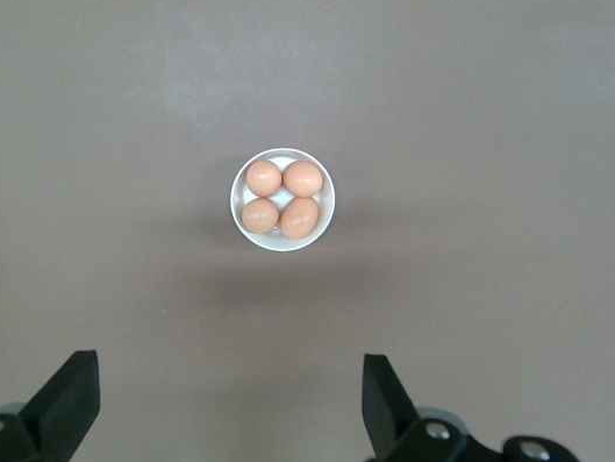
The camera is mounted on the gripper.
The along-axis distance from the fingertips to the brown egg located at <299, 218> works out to 13.9 in.
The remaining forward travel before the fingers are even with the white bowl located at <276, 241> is 14.5 in.
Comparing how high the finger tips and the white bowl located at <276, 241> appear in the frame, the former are lower.
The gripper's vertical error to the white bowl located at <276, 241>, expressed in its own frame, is 1.3 in down.
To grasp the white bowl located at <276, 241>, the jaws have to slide right.
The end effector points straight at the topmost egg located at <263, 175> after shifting 0.5 in right and 1.8 in up.
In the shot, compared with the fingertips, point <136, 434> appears lower.
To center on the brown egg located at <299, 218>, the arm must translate right.
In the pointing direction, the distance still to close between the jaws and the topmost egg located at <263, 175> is 13.8 in.
